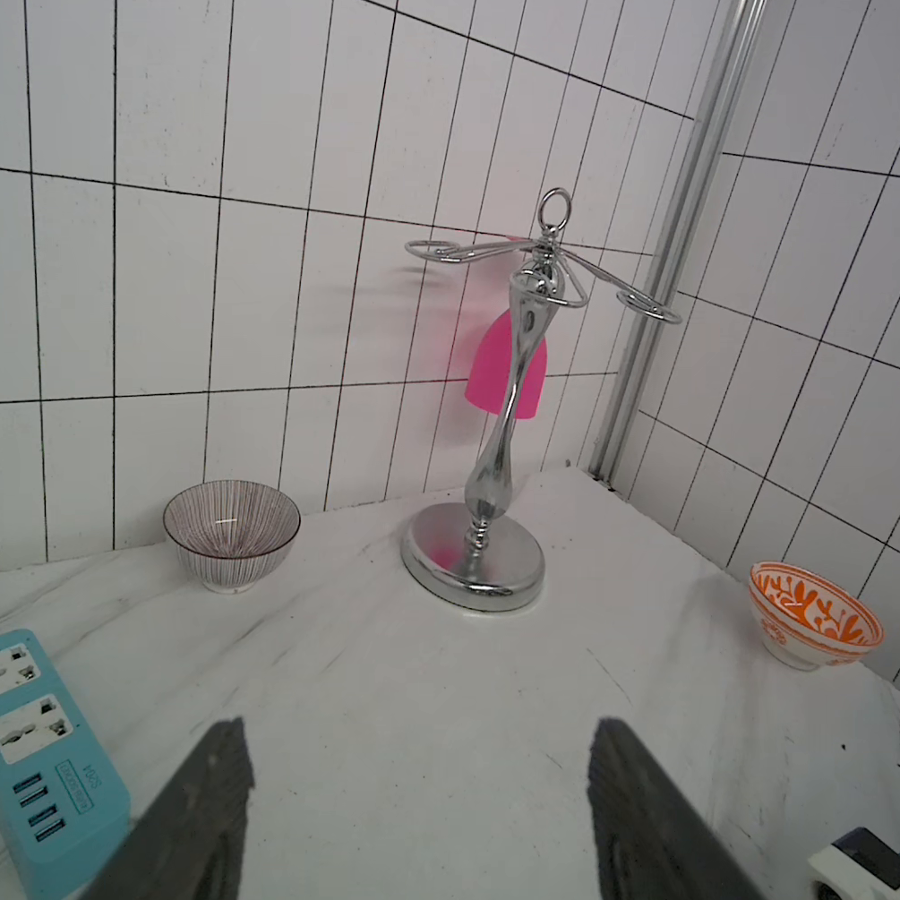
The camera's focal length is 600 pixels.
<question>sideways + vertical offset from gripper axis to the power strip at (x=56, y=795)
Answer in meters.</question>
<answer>You'd move 0.178 meters to the left and 0.215 meters down.</answer>
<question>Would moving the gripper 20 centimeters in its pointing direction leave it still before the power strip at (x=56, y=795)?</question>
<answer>no</answer>
